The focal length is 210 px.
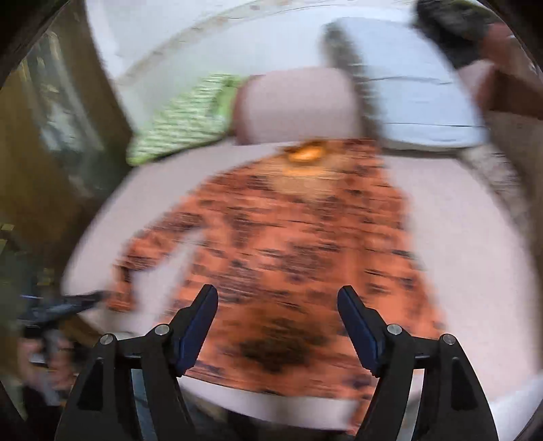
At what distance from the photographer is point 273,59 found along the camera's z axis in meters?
0.687

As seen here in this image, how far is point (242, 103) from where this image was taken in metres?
0.643

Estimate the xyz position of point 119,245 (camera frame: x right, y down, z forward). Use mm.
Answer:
(-455, 43, 489)

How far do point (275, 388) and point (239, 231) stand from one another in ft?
0.851

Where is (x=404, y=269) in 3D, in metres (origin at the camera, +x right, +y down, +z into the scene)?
(0.180, 0.053, 0.246)

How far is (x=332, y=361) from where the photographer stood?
189 millimetres

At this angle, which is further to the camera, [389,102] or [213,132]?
[213,132]

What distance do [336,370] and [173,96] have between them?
4.376 feet

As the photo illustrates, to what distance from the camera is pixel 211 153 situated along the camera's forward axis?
705 millimetres

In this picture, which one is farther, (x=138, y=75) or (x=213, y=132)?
(x=138, y=75)

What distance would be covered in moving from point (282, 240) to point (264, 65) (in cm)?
85.0

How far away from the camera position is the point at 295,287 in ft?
0.885

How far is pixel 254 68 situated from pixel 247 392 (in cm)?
108.9

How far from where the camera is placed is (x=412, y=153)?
0.457m

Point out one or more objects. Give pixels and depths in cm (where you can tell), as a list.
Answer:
- pale quilted cushion [468,258]
- pale blue pillow [417,102]: 35.8 cm
- green patterned cushion [183,119]: 65.3 cm

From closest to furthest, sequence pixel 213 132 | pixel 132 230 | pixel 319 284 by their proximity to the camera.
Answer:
pixel 319 284
pixel 132 230
pixel 213 132

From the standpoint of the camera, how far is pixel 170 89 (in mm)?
874

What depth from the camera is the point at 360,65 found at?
16.40 inches
